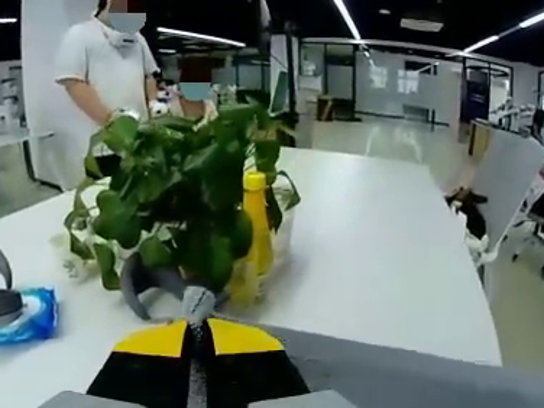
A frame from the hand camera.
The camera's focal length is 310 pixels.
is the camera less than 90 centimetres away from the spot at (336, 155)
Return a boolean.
False
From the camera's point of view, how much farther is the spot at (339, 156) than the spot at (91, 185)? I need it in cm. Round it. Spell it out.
Ninety-five centimetres.
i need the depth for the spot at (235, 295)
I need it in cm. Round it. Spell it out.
Forty-six centimetres.
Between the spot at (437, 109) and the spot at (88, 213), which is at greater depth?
The spot at (437, 109).
